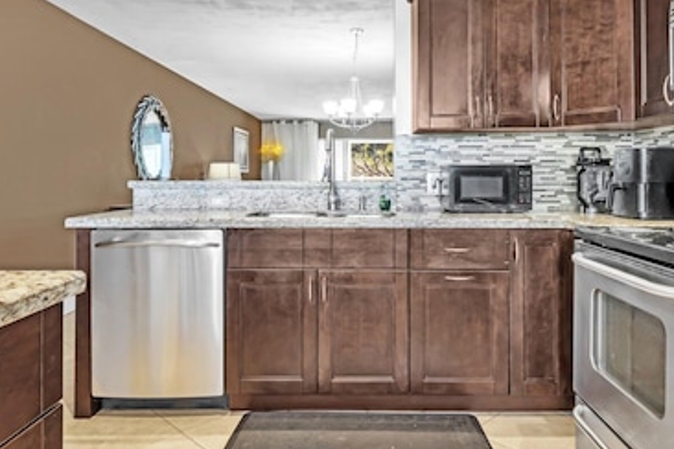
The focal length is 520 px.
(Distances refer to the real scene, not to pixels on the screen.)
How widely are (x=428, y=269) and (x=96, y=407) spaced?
1.70m

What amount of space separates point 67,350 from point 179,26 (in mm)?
2709

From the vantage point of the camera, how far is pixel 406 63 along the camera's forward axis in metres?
2.99

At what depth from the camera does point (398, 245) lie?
96.4 inches

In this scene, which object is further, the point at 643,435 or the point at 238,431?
the point at 238,431

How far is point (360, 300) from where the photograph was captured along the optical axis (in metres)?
2.48

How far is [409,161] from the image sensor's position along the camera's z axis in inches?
120

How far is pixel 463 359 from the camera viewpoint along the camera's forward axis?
246 cm

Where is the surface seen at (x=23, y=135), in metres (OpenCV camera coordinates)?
(-2.11, -0.61, 3.57)

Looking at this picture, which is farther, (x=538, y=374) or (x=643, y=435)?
(x=538, y=374)

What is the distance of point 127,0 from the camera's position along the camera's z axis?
12.4 ft

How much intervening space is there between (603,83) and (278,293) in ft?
6.22

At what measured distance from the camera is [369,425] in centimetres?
239

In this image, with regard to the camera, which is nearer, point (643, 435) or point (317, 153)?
point (643, 435)

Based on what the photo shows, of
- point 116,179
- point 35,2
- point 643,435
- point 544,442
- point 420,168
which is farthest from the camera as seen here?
point 116,179

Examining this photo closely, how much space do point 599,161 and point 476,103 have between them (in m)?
0.73

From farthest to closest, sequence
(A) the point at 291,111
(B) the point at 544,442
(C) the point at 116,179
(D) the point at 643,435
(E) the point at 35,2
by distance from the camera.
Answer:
(A) the point at 291,111 → (C) the point at 116,179 → (E) the point at 35,2 → (B) the point at 544,442 → (D) the point at 643,435

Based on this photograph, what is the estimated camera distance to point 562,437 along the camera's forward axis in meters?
2.28

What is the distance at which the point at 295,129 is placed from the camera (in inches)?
438

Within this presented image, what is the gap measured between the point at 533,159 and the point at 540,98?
1.35ft

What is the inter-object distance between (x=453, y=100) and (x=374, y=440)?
1.70 meters

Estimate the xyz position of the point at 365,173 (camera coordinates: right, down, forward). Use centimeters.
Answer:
(62, -109, 1096)

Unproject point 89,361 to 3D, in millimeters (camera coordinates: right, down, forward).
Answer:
(-1149, 630, 2536)
